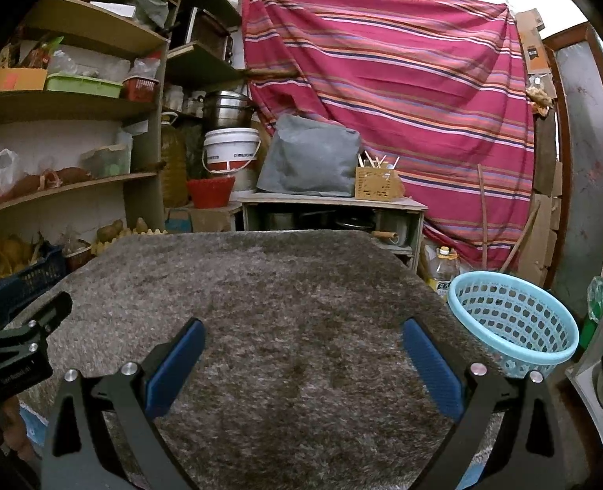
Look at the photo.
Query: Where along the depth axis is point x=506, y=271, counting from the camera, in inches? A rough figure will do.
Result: 47 inches
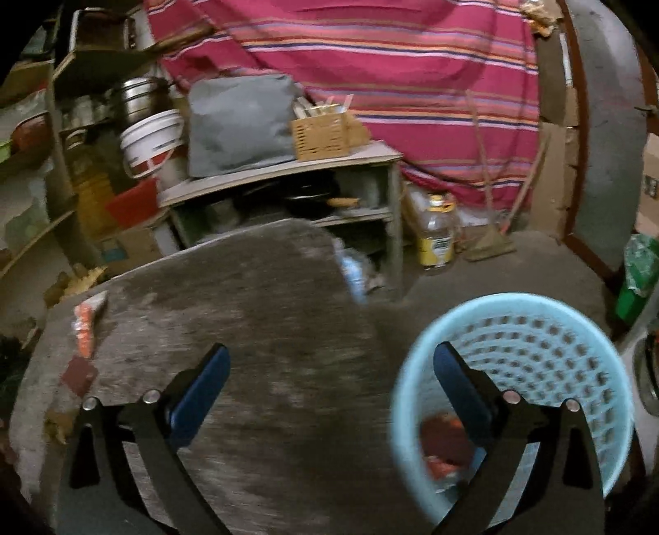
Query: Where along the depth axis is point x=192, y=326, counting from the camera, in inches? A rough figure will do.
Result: 11 inches
